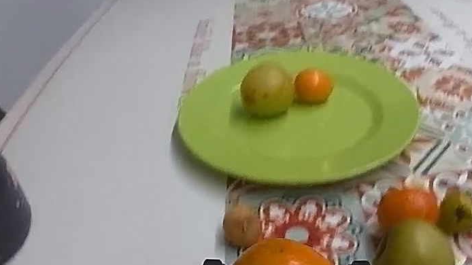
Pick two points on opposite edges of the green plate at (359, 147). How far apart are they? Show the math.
True size ≈ 21.8 cm
Opposite edges: (176, 117), (420, 117)
Size in the image = 420 - 176 = 244 px
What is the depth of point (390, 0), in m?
0.686
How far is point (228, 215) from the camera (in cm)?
27.1
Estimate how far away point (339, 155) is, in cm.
33.7
